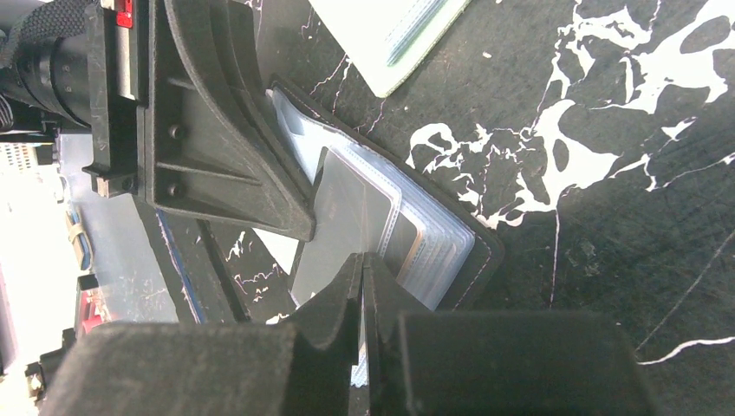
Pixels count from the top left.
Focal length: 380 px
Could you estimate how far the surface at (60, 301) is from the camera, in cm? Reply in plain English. Measured from the camera, the surface at (60, 301) is 95.3 cm away.
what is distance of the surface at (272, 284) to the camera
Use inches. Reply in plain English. The z-distance from the camera to the surface at (272, 284) is 10.1 in.
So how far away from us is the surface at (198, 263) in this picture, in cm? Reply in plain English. The estimated depth of the surface at (198, 263) from the camera is 34.7 cm.
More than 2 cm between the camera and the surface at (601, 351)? yes
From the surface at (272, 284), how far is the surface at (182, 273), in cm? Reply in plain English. The surface at (272, 284) and the surface at (182, 273) sit about 16.9 cm from each other.
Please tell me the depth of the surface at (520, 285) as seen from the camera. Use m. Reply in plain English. Along the camera's viewing axis, the surface at (520, 285) is 0.134 m out.
